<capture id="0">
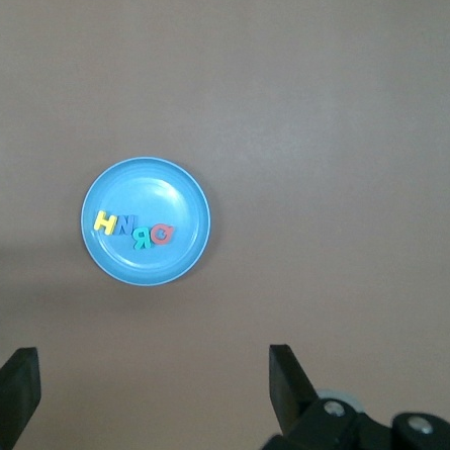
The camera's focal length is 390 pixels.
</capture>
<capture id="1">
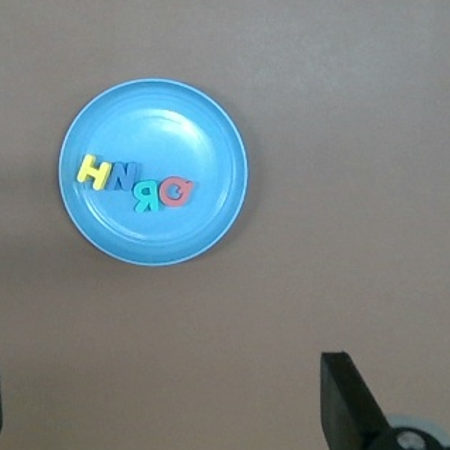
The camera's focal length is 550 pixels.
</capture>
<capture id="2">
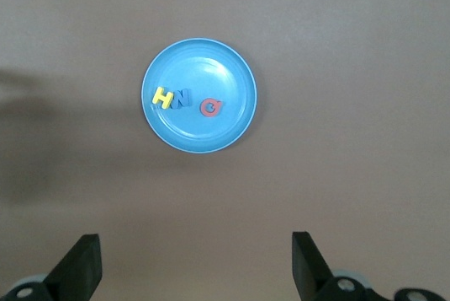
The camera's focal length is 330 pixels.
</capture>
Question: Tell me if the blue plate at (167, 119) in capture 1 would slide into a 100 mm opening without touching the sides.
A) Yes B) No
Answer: B

